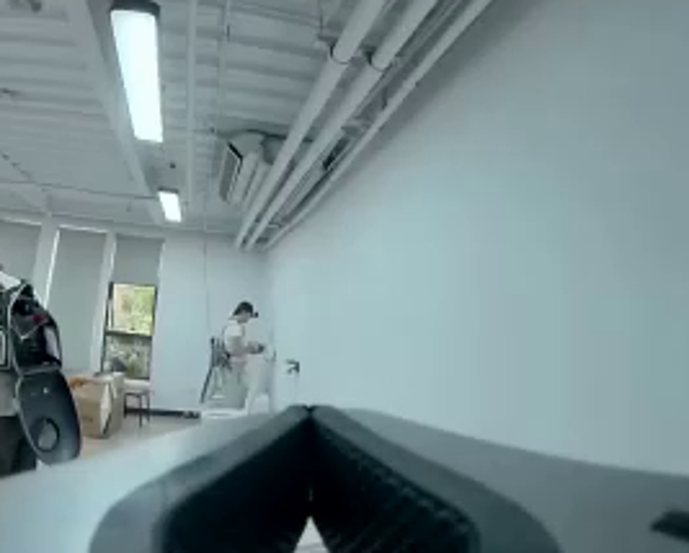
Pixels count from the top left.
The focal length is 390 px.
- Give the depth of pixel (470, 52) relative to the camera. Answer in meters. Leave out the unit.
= 1.39
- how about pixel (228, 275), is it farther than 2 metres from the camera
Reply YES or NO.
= YES
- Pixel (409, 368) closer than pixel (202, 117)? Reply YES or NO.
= YES
